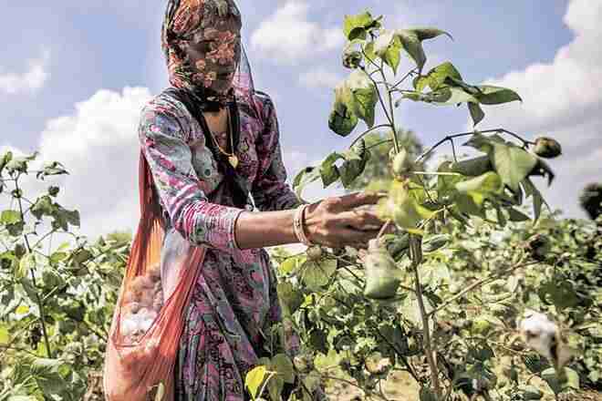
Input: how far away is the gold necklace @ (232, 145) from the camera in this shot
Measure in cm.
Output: Its depth is about 221.2 cm.
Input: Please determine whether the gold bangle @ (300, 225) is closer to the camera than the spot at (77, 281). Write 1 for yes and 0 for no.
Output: 1
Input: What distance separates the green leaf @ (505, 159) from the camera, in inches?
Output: About 57.2 in.
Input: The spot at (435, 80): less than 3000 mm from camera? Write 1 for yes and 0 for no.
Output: 1
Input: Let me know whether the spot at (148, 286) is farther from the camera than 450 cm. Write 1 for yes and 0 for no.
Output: 0
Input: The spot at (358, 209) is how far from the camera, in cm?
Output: I'd estimate 159.8 cm.
